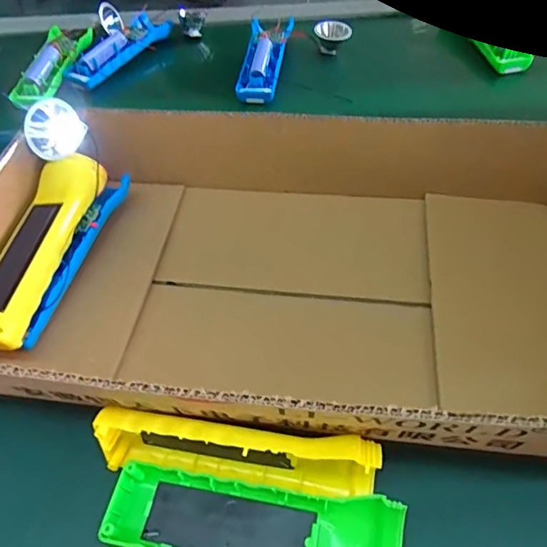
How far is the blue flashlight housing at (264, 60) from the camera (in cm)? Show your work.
Endpoints: (291, 17), (269, 103)
True size ~ 10.2 cm
Apparent size = sqrt((291 - 269)**2 + (103 - 17)**2) = 89 px
Focal length ~ 470 px
Depth = focal length * true size / apparent size = 470 * 10.2 / 89 = 53.9 cm
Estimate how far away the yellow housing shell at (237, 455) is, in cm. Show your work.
Endpoints: (93, 433), (380, 468)
True size ~ 15.7 cm
Apparent size = sqrt((380 - 93)**2 + (468 - 433)**2) = 289 px
Depth = focal length * true size / apparent size = 470 * 15.7 / 289 = 25.5 cm
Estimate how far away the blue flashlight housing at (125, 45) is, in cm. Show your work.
Endpoints: (75, 84), (166, 21)
True size ~ 13.6 cm
Apparent size = sqrt((166 - 75)**2 + (84 - 21)**2) = 111 px
Depth = focal length * true size / apparent size = 470 * 13.6 / 111 = 57.6 cm
